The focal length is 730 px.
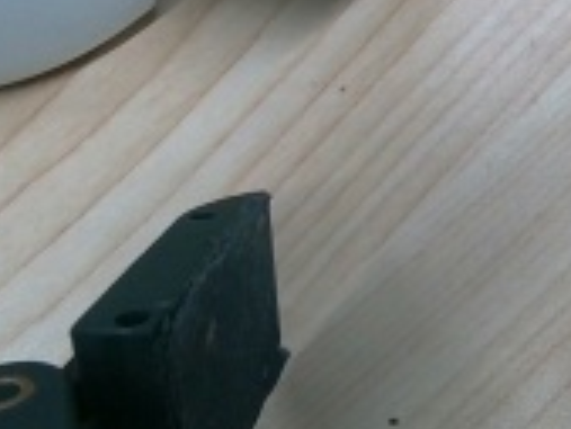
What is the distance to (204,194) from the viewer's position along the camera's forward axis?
4.99 inches

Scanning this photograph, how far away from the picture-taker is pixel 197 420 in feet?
0.246

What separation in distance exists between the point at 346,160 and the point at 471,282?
3.0 centimetres

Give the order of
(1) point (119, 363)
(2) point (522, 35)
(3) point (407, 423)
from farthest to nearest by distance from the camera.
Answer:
(2) point (522, 35), (3) point (407, 423), (1) point (119, 363)

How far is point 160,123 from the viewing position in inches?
5.28

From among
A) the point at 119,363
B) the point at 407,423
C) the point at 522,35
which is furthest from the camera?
the point at 522,35

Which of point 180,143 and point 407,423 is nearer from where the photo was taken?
point 407,423

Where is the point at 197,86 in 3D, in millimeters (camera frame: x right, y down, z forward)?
(-14, -22, 136)

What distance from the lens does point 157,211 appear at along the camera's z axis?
12.7cm

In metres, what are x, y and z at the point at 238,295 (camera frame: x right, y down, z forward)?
(-0.005, 0.009, 0.087)

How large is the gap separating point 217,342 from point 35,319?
0.051 m

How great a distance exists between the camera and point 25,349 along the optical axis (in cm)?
12.0

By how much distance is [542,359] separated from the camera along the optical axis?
0.103 meters

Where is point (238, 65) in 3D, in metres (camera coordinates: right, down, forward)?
(-0.007, -0.026, 0.137)

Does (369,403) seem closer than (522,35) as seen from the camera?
Yes

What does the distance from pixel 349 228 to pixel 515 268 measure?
0.027 meters

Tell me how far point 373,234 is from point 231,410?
44mm

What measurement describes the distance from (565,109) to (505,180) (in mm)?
18

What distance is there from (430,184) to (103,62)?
0.063 meters

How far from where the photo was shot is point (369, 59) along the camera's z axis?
13.3cm

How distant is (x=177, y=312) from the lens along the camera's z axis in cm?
7.2

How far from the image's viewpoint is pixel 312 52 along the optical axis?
5.34 inches

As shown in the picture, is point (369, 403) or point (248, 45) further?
point (248, 45)
